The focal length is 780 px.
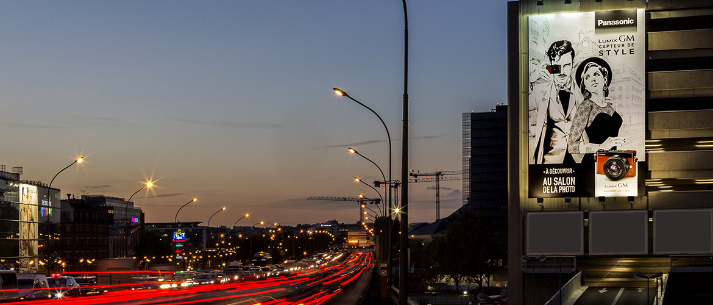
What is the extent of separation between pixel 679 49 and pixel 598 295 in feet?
64.0

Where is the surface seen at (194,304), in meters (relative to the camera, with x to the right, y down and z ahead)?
(-9.12, 8.50, 43.66)

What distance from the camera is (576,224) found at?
5491cm

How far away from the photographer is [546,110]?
5516 cm

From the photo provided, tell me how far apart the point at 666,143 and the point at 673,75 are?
186 inches

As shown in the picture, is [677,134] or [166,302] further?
[677,134]

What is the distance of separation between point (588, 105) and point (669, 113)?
5.46m

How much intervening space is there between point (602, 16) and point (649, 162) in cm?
1078

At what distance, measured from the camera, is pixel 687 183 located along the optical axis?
53.9 m

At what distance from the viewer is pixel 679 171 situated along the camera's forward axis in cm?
5391

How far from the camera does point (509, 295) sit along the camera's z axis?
186 feet

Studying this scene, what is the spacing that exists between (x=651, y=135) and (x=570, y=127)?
5696 millimetres

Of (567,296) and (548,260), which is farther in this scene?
(548,260)

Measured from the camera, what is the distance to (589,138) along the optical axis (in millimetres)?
53875

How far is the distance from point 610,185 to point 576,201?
278cm

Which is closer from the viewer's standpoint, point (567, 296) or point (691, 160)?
point (567, 296)

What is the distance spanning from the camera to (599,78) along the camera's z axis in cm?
5372

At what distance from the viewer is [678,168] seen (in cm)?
5397

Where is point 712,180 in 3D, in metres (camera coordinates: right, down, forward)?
(24.38, 1.90, 53.31)

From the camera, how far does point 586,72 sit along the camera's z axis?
54000 millimetres

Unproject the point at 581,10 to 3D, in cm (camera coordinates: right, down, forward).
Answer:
(1566, -988, 5422)
